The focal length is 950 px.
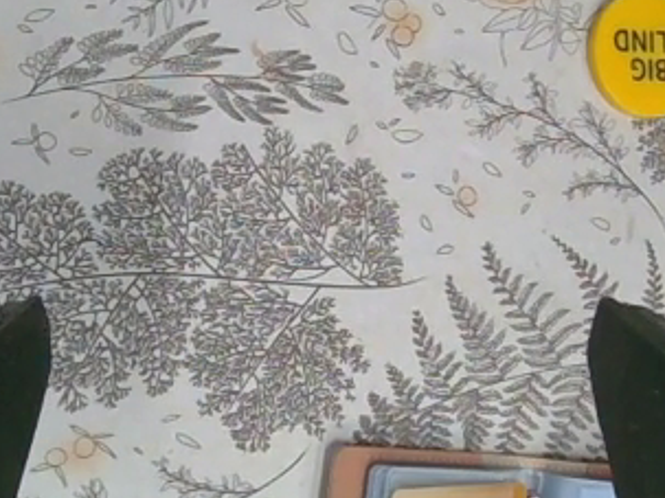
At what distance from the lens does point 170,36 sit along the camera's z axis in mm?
307

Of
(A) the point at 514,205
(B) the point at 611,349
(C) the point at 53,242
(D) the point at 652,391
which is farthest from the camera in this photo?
(A) the point at 514,205

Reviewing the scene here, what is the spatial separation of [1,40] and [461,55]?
0.159 meters

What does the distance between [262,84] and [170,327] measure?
87 mm

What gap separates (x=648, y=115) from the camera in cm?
36.8

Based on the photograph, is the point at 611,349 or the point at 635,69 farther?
the point at 635,69

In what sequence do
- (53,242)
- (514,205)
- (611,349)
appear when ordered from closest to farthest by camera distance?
(611,349) < (53,242) < (514,205)

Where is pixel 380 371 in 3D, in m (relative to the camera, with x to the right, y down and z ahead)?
(0.017, 0.043, 0.334)

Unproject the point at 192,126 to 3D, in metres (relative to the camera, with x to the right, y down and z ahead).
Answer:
(-0.046, -0.041, 0.310)

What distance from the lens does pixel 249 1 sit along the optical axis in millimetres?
315

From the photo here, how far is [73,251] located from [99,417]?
0.054 meters

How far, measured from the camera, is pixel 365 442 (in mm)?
334

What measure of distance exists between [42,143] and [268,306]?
90 millimetres

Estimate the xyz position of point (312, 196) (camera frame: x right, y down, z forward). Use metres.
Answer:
(-0.007, -0.018, 0.325)

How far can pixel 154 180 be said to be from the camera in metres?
0.306

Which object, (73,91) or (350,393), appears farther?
(350,393)

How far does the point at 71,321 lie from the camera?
0.979 feet

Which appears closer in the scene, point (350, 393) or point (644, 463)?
point (644, 463)

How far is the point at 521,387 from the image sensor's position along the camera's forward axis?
13.93 inches

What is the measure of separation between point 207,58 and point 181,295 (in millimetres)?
79

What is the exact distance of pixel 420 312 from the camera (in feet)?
1.113

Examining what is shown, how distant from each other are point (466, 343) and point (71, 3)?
0.589 feet

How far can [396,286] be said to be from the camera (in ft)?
1.102
